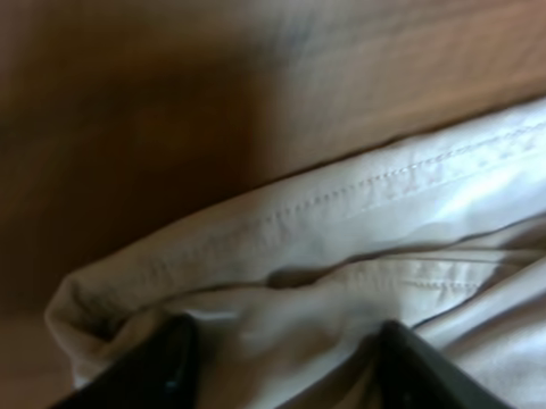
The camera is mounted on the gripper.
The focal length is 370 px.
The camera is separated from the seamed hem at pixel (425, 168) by 9 centimetres.
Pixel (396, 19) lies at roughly 8 centimetres from the camera.
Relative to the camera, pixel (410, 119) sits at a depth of 9 centimetres.
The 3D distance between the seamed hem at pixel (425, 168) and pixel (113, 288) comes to 8 centimetres.
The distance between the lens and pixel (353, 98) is 9 centimetres.
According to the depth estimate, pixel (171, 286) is 9 centimetres from the camera.
